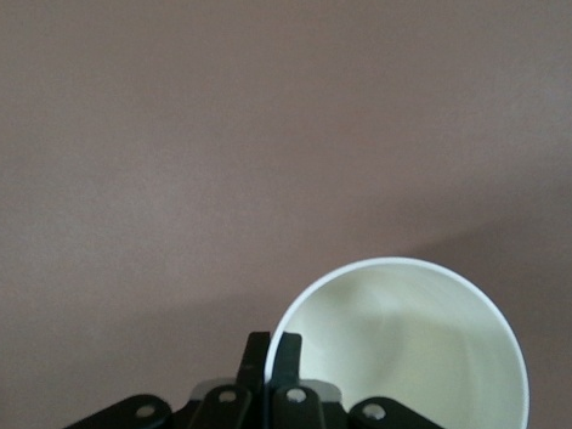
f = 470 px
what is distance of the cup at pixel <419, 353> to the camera It's roughly 18.9 cm from the lens.
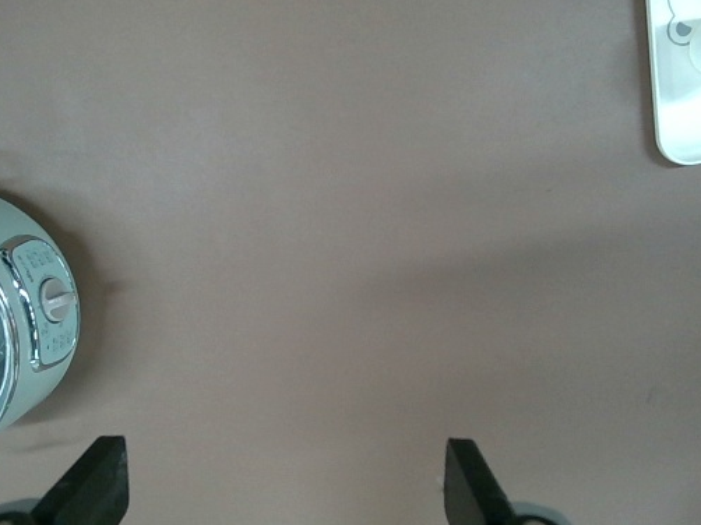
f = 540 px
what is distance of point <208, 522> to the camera It's roughly 60.4 cm from the lens.
